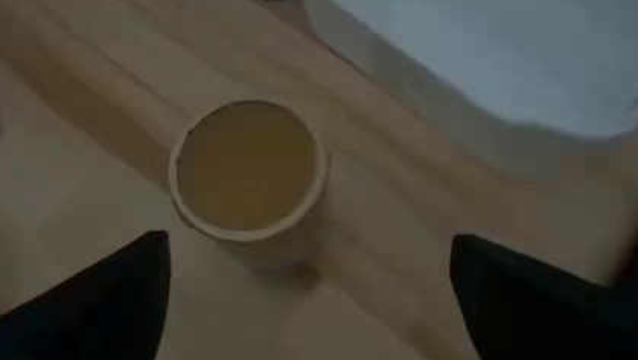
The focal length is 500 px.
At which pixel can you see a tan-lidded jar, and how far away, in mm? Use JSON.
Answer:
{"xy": [244, 177], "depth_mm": 177}

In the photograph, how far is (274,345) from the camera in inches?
10.27

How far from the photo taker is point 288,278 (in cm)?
27.2

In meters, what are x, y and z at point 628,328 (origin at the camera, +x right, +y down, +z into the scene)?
(0.040, 0.019, 0.068)

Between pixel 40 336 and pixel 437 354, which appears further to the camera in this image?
pixel 437 354

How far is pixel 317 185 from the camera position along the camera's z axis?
172 millimetres

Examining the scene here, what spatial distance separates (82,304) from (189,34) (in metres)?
0.288

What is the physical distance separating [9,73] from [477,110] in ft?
0.982

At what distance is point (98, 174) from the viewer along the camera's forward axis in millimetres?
292

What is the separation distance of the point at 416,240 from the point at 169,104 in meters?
0.172

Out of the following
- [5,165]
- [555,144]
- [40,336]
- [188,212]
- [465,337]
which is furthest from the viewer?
[5,165]

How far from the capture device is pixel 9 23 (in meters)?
0.329

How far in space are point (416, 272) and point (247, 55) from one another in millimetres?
171

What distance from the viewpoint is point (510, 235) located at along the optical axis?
28.0 cm

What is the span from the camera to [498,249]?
98 millimetres

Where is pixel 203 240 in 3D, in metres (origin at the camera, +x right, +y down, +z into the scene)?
(-0.067, 0.034, 0.279)

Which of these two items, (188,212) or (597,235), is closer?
(188,212)

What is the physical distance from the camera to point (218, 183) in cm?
17.6
